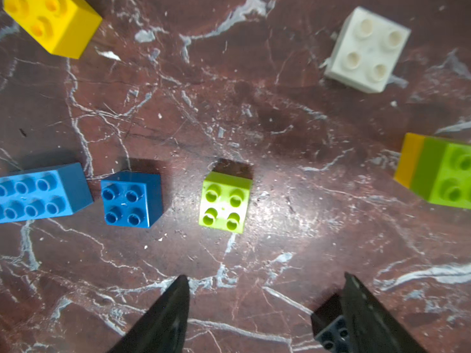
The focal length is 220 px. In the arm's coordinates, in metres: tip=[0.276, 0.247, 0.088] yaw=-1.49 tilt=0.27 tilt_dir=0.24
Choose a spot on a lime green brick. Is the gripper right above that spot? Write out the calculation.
Lime green brick: pixel (224, 203)
Spot straight below the gripper: (271, 213)
Gap right in the picture ≈ -0.031 m
Gap up in the picture ≈ 0.014 m
Picture right, in the arm's axes = (cos(yaw), sin(yaw)) = (cos(-1.49), sin(-1.49)) = (0.081, -0.997)
Picture up, in the arm's axes = (-sin(yaw), cos(yaw)) = (0.997, 0.081)
Move = gap right × picture right + gap up × picture up = -0.031 × (0.081, -0.997) + 0.014 × (0.997, 0.081) = (0.011, 0.032) m
New position = tip + move = (0.276, 0.247) + (0.011, 0.032) = (0.287, 0.279) m
Length of the move = √(0.011² + 0.032²) = 0.034 m
Lined up (within 0.02 m)? 0.034 ≥ 0.02, so no
